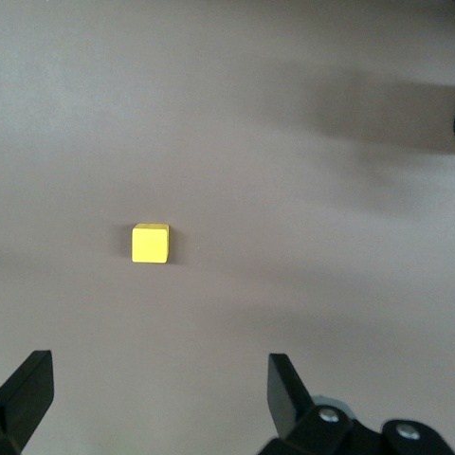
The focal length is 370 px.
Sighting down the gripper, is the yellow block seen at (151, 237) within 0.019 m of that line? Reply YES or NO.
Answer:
NO
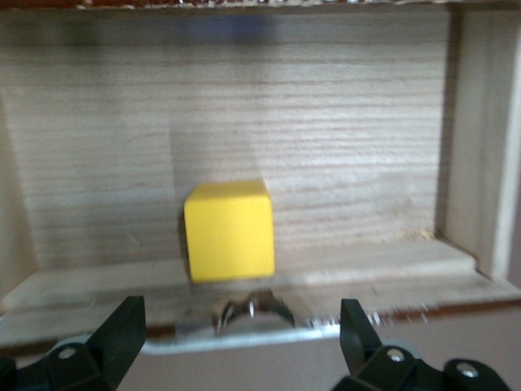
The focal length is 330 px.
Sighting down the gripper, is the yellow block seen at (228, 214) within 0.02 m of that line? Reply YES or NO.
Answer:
NO
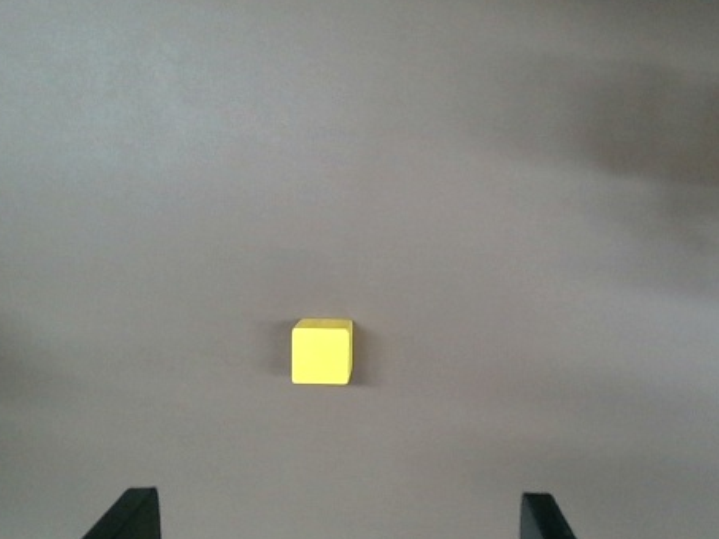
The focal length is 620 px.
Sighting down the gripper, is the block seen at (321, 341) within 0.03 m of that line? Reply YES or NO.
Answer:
NO
